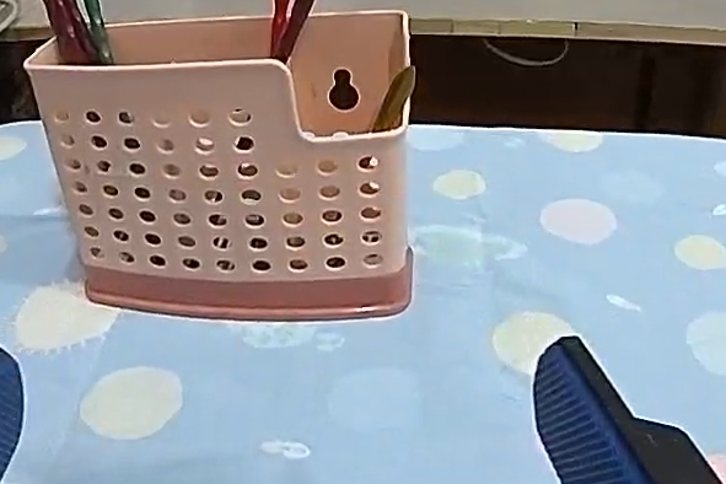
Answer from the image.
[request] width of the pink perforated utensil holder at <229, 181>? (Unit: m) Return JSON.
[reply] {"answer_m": 0.179}
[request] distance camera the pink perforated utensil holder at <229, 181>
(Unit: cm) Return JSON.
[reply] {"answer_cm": 36.7}
